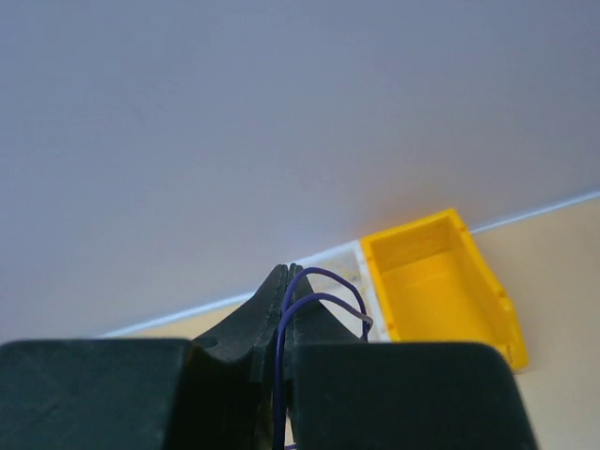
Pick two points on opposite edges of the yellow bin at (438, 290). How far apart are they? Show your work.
Real span ≈ 12.4 cm
Opposite edges: (387, 320), (499, 284)
Span in pixels = √((499 − 387)² + (320 − 284)²) = 118 px
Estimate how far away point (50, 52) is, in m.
0.286
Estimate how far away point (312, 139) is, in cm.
36.8
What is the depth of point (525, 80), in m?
0.334
